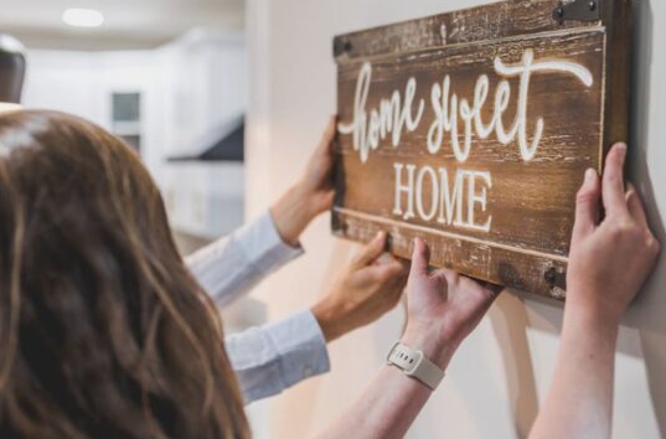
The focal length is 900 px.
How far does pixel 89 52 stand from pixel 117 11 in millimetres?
881

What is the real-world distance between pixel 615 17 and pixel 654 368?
30cm

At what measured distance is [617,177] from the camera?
2.41 ft

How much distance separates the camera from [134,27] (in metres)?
4.82

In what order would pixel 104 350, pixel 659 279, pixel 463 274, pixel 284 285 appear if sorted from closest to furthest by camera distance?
pixel 104 350
pixel 659 279
pixel 463 274
pixel 284 285

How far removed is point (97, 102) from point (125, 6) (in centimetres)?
101

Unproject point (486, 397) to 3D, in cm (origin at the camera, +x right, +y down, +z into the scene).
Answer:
(18, 21, 103)

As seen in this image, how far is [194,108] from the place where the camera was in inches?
172

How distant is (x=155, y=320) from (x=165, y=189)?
4.29 m

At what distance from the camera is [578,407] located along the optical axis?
69 cm

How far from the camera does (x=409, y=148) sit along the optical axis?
1062 millimetres

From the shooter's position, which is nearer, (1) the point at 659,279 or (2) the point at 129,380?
(2) the point at 129,380

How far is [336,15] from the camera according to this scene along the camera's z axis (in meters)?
1.38

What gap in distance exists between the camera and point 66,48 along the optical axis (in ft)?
17.0

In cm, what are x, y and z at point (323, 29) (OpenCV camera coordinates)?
(-2, -30, 144)

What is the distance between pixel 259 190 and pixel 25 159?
1.14 meters

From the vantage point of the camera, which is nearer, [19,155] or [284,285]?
[19,155]

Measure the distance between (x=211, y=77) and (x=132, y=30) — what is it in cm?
100

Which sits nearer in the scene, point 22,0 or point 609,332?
point 609,332

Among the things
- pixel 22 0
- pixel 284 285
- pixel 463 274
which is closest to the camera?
pixel 463 274

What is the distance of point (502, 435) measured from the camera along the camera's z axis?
1.00 m

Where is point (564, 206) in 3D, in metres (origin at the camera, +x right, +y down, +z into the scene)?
(0.20, -0.01, 0.78)

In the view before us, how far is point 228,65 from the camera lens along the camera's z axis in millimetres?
4184
